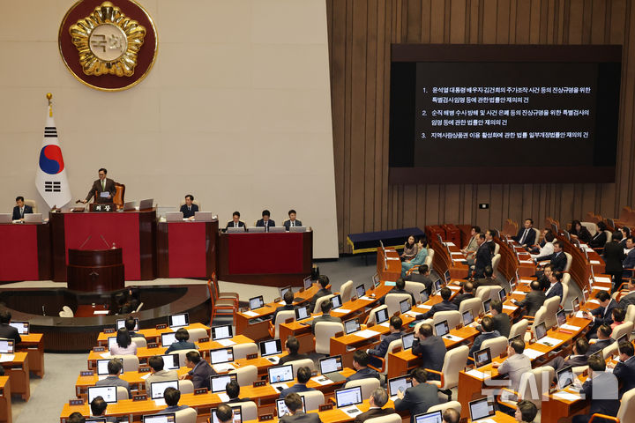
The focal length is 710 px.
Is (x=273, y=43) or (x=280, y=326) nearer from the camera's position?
(x=280, y=326)

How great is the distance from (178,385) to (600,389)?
4.07 meters

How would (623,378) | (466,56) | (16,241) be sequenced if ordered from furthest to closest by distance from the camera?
(466,56)
(16,241)
(623,378)

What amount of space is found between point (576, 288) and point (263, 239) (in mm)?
6082

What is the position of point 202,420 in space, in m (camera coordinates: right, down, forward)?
(-1.12, 2.04, 6.93)

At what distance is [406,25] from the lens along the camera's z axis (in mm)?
16641

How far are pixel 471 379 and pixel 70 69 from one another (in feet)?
35.5

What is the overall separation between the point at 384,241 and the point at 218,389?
30.1ft

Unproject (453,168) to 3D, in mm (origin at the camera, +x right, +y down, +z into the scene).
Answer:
(3154, -990, 16484)

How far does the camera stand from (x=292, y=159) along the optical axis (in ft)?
51.2

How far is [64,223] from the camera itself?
12828 millimetres

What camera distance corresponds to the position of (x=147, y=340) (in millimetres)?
9297

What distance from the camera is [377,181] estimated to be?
55.9 ft

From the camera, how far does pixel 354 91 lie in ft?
54.5

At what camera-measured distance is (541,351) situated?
8.27 metres

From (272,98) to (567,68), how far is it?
22.6 ft

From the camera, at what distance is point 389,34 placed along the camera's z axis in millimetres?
16547

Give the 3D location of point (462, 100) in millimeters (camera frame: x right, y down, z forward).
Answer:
(3336, -2565, 16375)

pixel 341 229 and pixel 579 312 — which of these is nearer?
pixel 579 312

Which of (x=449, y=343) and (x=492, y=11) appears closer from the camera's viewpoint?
(x=449, y=343)

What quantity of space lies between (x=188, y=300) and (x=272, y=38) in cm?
630

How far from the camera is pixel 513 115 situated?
16.5 metres

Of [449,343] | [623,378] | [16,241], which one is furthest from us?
[16,241]
